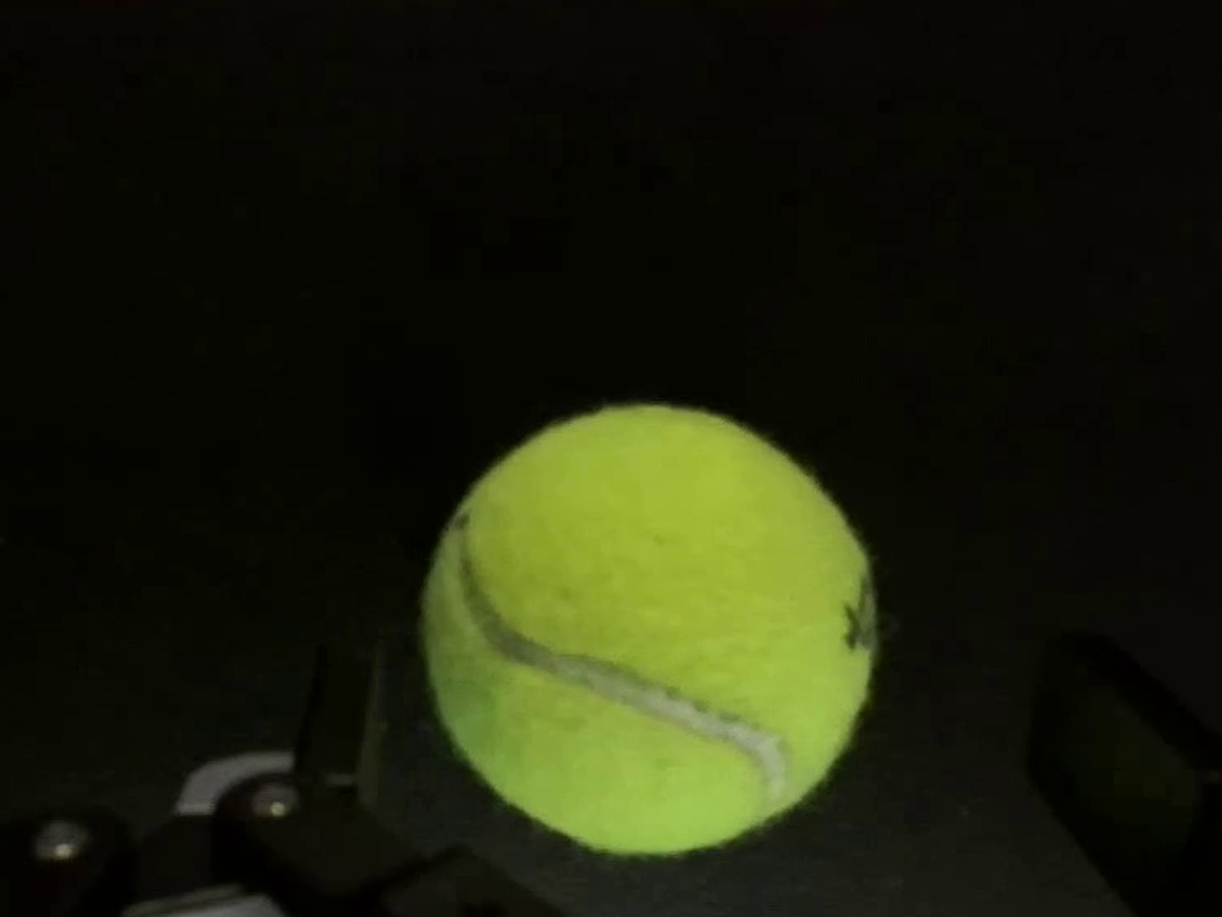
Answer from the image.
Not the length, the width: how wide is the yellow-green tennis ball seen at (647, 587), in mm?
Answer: 63
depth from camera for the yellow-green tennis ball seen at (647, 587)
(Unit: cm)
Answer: 15.5
